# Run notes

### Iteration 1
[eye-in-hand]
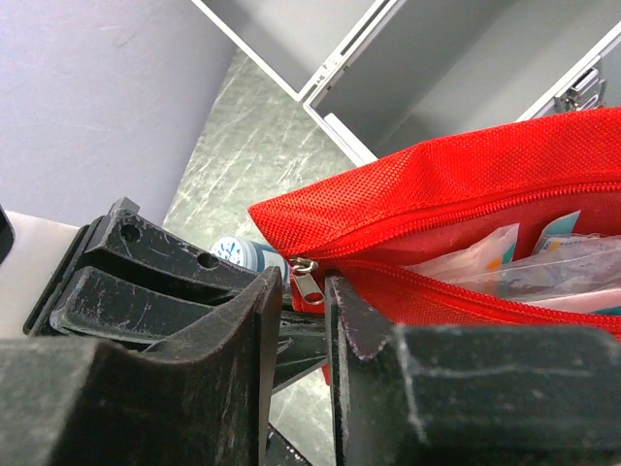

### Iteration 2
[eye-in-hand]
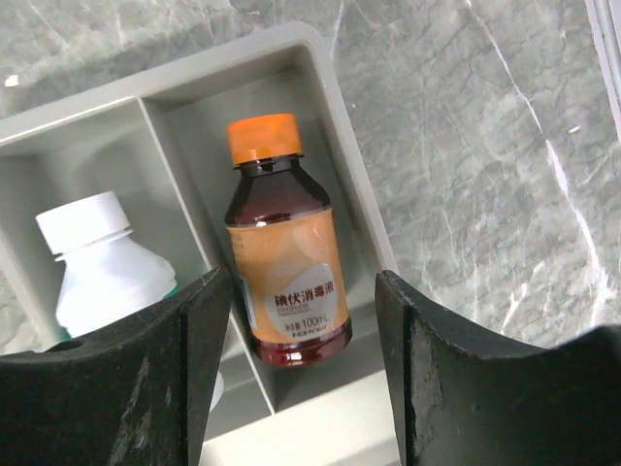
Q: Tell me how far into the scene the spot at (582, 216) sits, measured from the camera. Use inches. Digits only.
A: 8.3
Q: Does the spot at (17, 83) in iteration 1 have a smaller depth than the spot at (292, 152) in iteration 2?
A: no
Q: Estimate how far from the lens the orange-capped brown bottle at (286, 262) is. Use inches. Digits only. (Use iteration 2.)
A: 5.7
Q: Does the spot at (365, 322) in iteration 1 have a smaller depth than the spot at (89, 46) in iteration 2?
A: yes
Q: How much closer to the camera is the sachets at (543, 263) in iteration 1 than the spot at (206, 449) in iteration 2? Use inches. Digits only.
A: 1.6
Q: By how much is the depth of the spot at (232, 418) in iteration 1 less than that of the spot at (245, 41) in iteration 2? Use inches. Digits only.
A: 2.4
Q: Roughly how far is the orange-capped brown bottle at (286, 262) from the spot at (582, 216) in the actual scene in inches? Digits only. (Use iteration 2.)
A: 6.8
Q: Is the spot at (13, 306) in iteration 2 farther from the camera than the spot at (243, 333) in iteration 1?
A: yes
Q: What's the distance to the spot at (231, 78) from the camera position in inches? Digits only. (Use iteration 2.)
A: 6.1
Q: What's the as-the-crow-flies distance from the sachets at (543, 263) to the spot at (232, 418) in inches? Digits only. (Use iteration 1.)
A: 5.5
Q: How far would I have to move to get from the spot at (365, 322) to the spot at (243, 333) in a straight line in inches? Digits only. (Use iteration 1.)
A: 1.2
